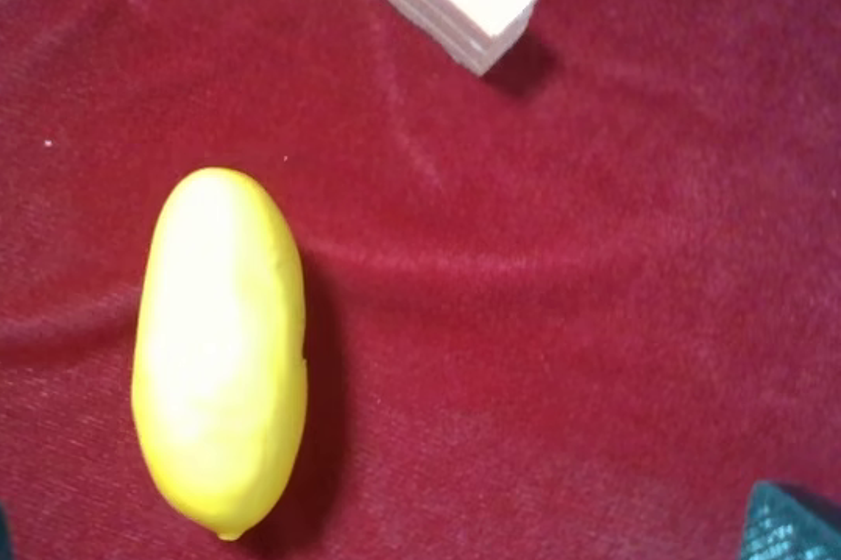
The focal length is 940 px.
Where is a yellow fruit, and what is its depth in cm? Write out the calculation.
Position in the image: (219, 389)
Edges: (219, 169), (219, 535)
Size in the image = 535 − 169 = 366 px
Physical size ≈ 12.0 cm
Depth = focal length × physical size / size in the image = 940 × 12.0 / 366 = 30.8 cm
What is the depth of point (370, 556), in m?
0.340
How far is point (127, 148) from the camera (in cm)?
36.5
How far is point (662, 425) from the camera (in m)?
0.347
